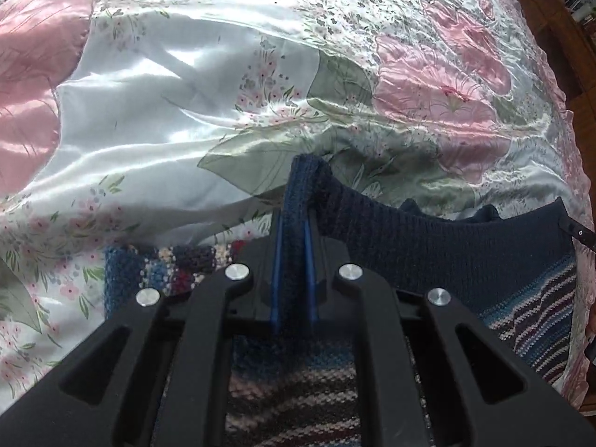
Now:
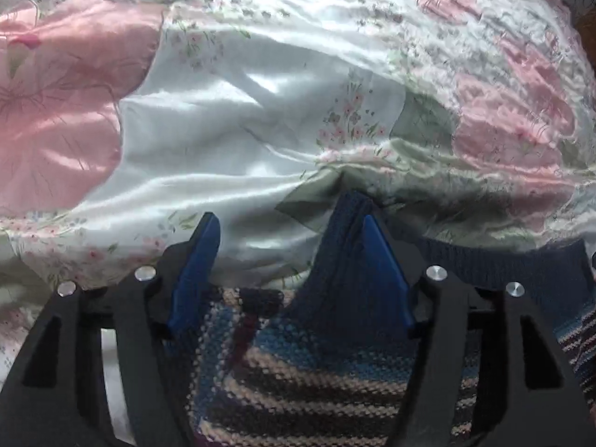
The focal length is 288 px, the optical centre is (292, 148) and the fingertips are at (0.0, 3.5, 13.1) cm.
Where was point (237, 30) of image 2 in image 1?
[157, 12]
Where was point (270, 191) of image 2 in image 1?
[192, 154]
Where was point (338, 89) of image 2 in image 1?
[251, 57]
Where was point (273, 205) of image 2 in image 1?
[196, 165]
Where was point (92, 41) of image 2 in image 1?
[30, 35]
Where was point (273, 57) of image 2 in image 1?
[191, 33]
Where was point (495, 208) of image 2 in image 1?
[425, 159]
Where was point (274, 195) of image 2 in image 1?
[196, 157]
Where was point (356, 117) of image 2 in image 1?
[271, 82]
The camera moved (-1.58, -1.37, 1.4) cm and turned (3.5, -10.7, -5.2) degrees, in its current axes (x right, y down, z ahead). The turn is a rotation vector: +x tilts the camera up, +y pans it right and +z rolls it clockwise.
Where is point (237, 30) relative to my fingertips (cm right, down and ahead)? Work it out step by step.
In image 1: (157, 12)
Lens distortion: too large to triangulate
Estimated depth: about 17.5 cm
Right of the camera: about -3.6 cm
Down from the camera: about -7.7 cm
From the fingertips = (right, down, depth) - fingertips = (-3.6, -7.7, 17.5) - (0.0, 3.5, 13.1) = (-3.6, -11.2, 4.4) cm
Between the fingers? no
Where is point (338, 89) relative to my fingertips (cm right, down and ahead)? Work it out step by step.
In image 1: (251, 57)
Lens distortion: too large to triangulate
Estimated depth: about 18.1 cm
Right of the camera = (x - centre x) * depth / focal length = (338 - 292) * 18.1 / 288 = 2.9 cm
Down from the camera = (y - centre y) * depth / focal length = (89 - 148) * 18.1 / 288 = -3.7 cm
From the fingertips = (right, down, depth) - fingertips = (2.9, -3.7, 18.1) - (0.0, 3.5, 13.1) = (2.9, -7.2, 5.0) cm
Between the fingers? no
